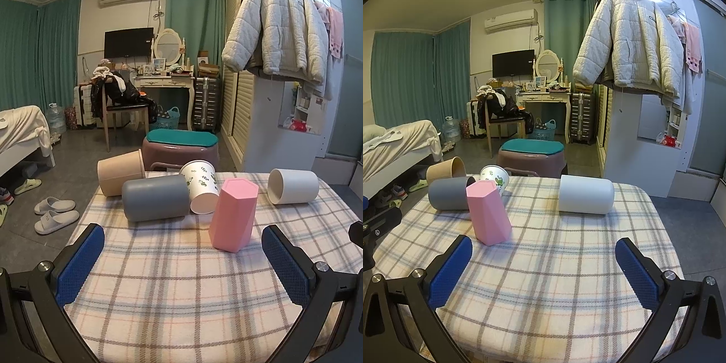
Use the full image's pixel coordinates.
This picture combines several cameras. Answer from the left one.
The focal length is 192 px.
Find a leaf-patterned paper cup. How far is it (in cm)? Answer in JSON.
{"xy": [202, 185], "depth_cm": 32.0}
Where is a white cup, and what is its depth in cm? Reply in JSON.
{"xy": [294, 186], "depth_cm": 32.5}
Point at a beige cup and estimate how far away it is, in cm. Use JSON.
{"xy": [119, 174], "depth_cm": 33.5}
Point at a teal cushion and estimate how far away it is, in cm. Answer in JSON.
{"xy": [182, 138], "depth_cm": 82.4}
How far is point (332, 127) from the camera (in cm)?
117.1
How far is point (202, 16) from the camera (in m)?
2.00
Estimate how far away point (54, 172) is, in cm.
142.3
